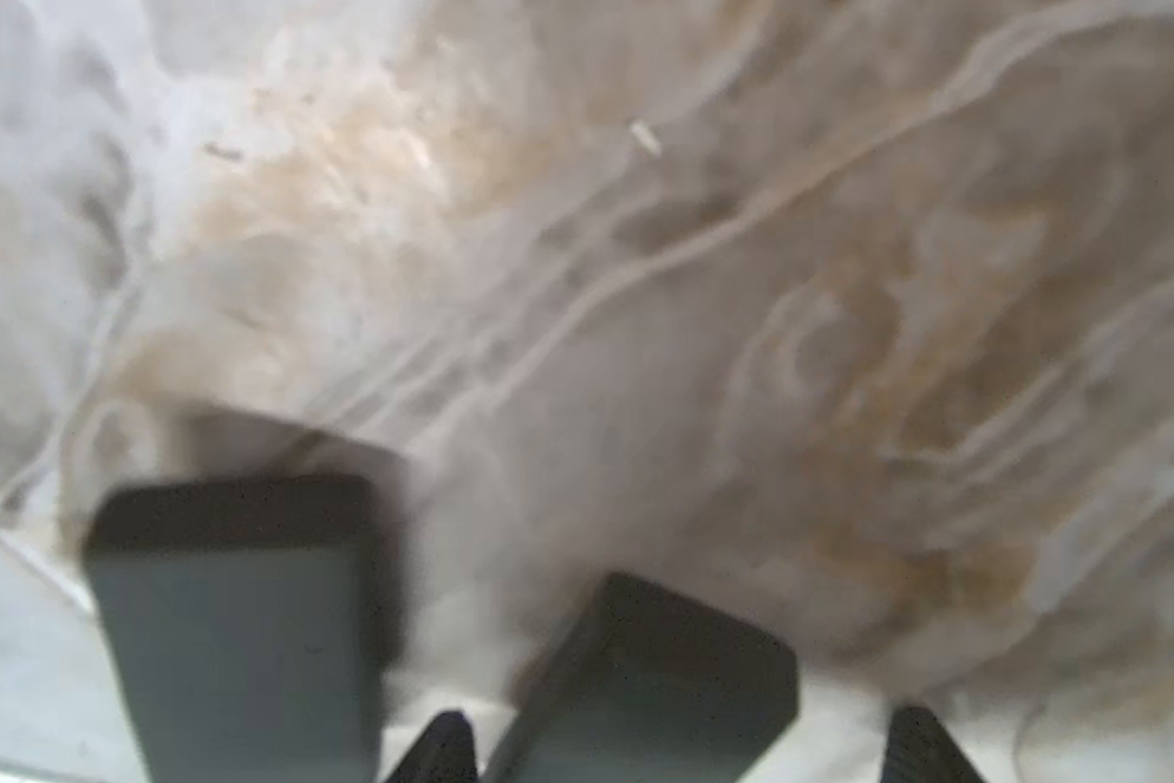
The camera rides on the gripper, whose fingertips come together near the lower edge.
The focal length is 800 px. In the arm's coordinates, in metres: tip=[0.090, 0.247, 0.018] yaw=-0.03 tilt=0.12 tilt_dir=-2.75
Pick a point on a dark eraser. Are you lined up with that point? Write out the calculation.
Dark eraser: pixel (633, 737)
Going straight down, the gripper lands at: (688, 755)
Offset right in the image ≈ -0.006 m
Offset up in the image ≈ 0.006 m
Image right, in the arm's axes = (cos(yaw), sin(yaw)) = (cos(-0.03), sin(-0.03)) = (1.000, -0.030)
Image up, in the arm's axes = (-sin(yaw), cos(yaw)) = (0.030, 1.000)
Move = offset right · image right + offset up · image up = -0.006 · (1.000, -0.030) + 0.006 · (0.030, 1.000) = (-0.006, 0.006) m
Target = tip + move = (0.090, 0.247) + (-0.006, 0.006) = (0.084, 0.253) m
Distance to move = √((-0.006)² + 0.006²) = 0.008 m
Lined up (within 0.02 m)? 0.008 < 0.02, so yes
